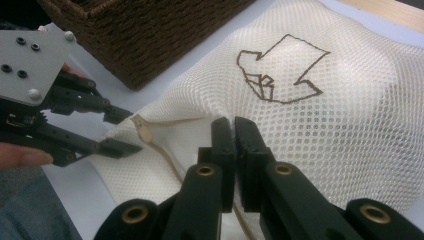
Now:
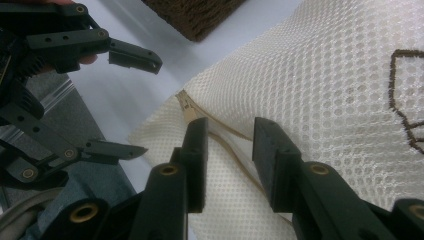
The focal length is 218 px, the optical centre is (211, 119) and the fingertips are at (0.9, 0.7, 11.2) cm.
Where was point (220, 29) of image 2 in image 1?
[155, 81]
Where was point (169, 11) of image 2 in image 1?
[113, 67]
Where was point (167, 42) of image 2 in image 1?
[111, 89]
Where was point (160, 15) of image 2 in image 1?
[107, 68]
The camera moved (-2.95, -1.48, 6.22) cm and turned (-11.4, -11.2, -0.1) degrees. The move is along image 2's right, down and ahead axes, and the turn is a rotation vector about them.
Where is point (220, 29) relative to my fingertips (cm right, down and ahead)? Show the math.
In image 1: (155, 81)
Lens distortion: small
With the camera's turn undone = (155, 81) rotated by (11.4, 11.2, 0.1) degrees = (197, 36)
Parallax in x = 197 - 220 = -23 px
Pixels from centre = 197 - 211 = -14 px
Depth = (focal length * move right - pixels from centre * move ahead) / parallax = (218 * (-2.95) - (-14) * 6.22) / (-23) = (-643.1 - (-87.08)) / (-23) = -556.02 / (-23) = 24.2 cm
Right of the camera = (x - centre x) * depth / focal length = (220 - 211) * 24.2 / 218 = 1.0 cm
Down from the camera = (y - centre y) * depth / focal length = (29 - 119) * 24.2 / 218 = -10.0 cm
From the fingertips = (right, down, depth) - fingertips = (1.0, -10.0, 24.2) - (0.9, 0.7, 11.2) = (0.1, -10.7, 13.0) cm
Would the fingertips close on that exact spot? no
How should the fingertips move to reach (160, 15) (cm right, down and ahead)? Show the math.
In image 1: (107, 68)
Lens distortion: small
With the camera's turn undone = (107, 68) rotated by (11.4, 11.2, 0.1) degrees = (151, 25)
Parallax in y = 25 - 15 = 10 px
Pixels from centre = 25 - 119 = -94 px
Depth = (focal length * move down - pixels from centre * move ahead) / parallax = (218 * (-1.48) - (-94) * 6.22) / 10 = (-322.64 - (-584.68)) / 10 = 262.04 / 10 = 26.2 cm
Right of the camera = (x - centre x) * depth / focal length = (160 - 211) * 26.2 / 218 = -6.1 cm
Down from the camera = (y - centre y) * depth / focal length = (15 - 119) * 26.2 / 218 = -12.5 cm
From the fingertips = (right, down, depth) - fingertips = (-6.1, -12.5, 26.2) - (0.9, 0.7, 11.2) = (-7.0, -13.2, 15.0) cm
Would the fingertips close on that exact spot? no
